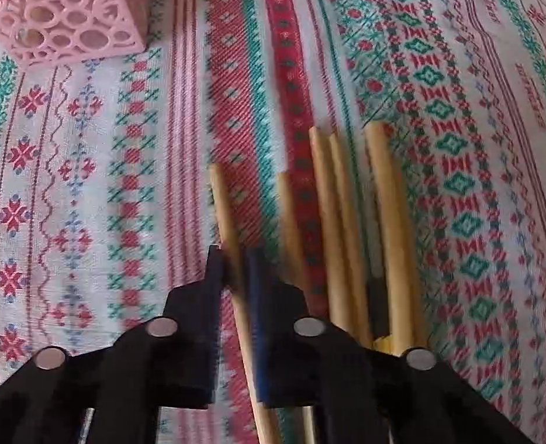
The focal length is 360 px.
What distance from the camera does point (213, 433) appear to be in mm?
117

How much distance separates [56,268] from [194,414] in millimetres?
78

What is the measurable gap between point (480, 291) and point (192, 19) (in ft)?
0.591

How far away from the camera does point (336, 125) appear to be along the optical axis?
14.4 centimetres

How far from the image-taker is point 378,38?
0.500 ft

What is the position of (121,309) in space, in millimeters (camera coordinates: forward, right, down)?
(124, -56, 34)

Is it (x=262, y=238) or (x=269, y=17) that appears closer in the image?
(x=262, y=238)

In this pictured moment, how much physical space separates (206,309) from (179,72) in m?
0.106

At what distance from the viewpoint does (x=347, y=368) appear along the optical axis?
7.1 cm

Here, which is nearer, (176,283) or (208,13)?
(176,283)

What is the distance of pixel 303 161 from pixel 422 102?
65mm

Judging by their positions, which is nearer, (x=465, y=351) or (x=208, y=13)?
(x=465, y=351)

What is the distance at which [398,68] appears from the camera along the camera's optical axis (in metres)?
0.152

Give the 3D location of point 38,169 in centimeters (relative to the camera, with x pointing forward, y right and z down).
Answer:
(13.3, -10.2, -2.0)

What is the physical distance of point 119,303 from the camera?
0.125m

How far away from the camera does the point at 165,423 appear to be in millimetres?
116

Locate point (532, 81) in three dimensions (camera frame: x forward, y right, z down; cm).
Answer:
(15.6, 15.2, -7.3)

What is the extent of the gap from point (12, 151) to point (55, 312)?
78 mm

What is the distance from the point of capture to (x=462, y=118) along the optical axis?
0.485ft

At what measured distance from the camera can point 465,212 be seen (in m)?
0.139
